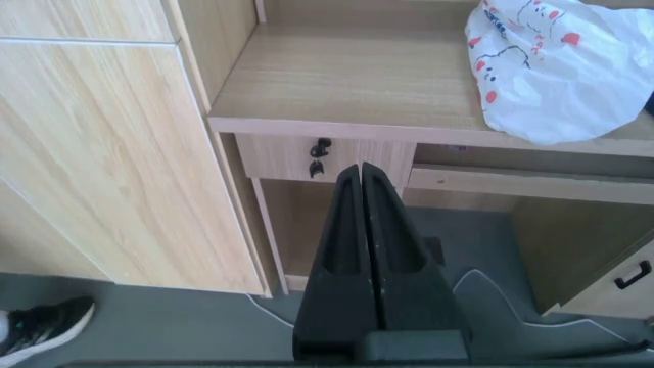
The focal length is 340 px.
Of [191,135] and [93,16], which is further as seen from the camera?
[191,135]

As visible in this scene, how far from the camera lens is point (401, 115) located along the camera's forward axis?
0.484 meters

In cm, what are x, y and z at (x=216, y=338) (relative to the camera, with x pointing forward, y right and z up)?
(91.7, -30.7, -40.6)

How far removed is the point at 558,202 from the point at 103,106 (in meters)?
1.077

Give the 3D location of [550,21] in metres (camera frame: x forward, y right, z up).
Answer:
(0.420, 0.278, 0.212)

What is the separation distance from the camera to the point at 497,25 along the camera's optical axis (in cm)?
51.4

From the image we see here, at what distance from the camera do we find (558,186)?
1.787 feet

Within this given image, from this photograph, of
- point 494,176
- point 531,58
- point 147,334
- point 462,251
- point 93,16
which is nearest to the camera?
point 93,16

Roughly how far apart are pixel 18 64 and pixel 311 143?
1.275ft

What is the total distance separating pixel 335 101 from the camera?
1.651ft

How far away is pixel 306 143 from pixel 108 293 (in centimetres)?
86.1

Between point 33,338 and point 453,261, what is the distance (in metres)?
1.181

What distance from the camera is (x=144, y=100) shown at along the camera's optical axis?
0.452 metres

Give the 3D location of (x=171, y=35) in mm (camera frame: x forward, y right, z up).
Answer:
(384, -181, 178)

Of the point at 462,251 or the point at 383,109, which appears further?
the point at 462,251

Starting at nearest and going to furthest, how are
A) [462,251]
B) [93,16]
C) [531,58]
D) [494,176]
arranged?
[93,16] → [531,58] → [494,176] → [462,251]

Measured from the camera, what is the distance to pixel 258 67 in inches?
22.13

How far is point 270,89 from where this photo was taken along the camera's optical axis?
0.522 m

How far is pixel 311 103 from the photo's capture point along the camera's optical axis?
0.498 metres

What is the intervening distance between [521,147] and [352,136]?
233mm

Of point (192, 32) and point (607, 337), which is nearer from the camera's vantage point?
point (192, 32)

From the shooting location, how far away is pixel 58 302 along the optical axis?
965 millimetres

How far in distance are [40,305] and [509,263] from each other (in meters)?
1.413
